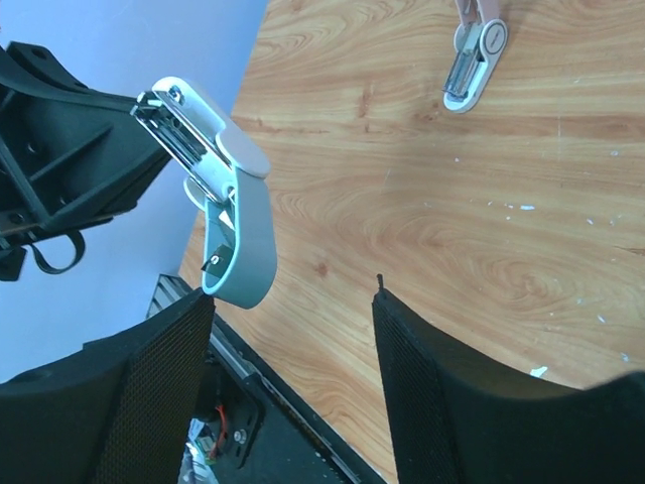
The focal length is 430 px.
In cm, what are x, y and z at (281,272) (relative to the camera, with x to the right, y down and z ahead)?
(-4.4, 3.3, 47.0)

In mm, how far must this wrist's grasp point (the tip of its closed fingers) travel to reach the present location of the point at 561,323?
176

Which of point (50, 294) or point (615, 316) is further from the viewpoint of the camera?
point (50, 294)

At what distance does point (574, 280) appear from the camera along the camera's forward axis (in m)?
0.246

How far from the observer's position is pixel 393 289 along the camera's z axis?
13.62 inches

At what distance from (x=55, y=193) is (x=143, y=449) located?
0.533 feet

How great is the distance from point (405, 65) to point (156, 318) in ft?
1.173

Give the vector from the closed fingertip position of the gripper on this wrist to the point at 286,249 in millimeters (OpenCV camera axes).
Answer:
(-29, -10, 325)

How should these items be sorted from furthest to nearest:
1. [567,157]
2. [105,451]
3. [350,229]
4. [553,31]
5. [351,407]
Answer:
[350,229] > [351,407] > [553,31] > [567,157] > [105,451]

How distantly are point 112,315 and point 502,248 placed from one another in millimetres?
658

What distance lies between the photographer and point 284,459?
1.296 ft

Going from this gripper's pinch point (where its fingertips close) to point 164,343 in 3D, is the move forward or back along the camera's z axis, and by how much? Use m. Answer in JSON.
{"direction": "back", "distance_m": 0.052}

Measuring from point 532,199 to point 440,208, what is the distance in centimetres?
6.9

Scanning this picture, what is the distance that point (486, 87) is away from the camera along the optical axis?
0.322 m

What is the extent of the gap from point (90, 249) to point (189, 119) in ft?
1.956

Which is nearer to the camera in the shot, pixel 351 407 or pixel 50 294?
pixel 351 407

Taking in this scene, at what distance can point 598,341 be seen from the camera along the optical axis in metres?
0.230

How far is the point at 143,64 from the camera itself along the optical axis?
25.55 inches

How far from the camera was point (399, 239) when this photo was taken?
0.354 meters

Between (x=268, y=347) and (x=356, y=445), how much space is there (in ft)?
0.504

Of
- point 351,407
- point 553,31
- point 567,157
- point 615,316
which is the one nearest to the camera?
point 615,316

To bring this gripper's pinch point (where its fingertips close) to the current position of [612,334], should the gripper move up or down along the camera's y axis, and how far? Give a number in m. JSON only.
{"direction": "down", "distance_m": 0.029}

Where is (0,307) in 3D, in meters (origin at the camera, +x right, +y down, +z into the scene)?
(-0.478, 0.097, 0.624)

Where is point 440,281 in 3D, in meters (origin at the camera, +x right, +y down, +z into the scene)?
(0.085, 0.029, 0.313)

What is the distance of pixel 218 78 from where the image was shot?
28.07 inches

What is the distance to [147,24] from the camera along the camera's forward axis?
63.8 cm

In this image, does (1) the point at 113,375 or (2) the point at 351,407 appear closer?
(1) the point at 113,375
